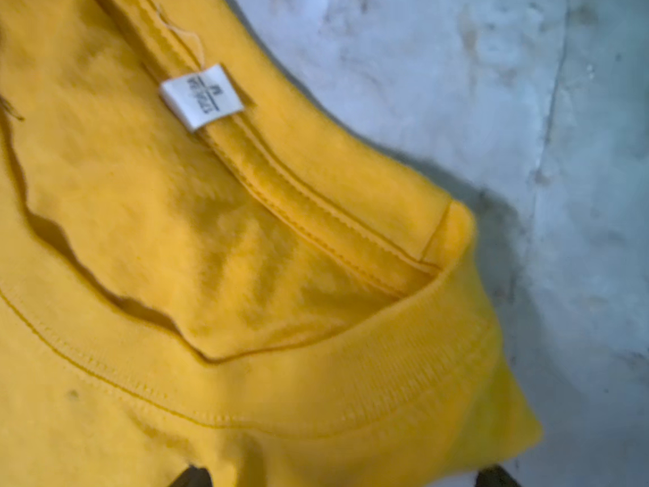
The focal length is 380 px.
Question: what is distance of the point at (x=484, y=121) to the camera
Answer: about 9.9 centimetres

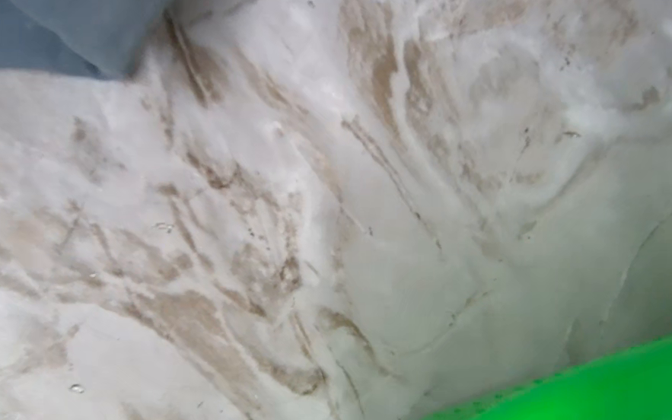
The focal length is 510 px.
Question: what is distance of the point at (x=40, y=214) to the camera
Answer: about 16.3 centimetres

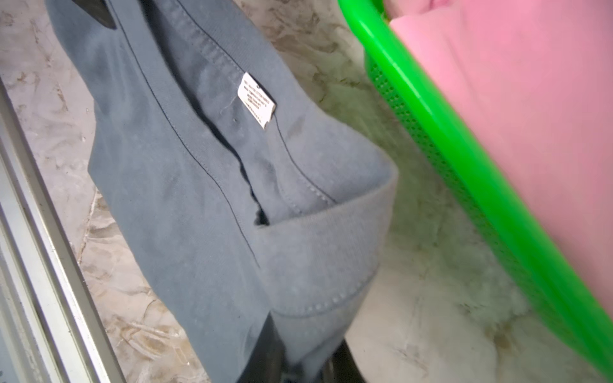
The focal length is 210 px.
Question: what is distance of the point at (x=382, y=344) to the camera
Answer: about 19.5 centimetres

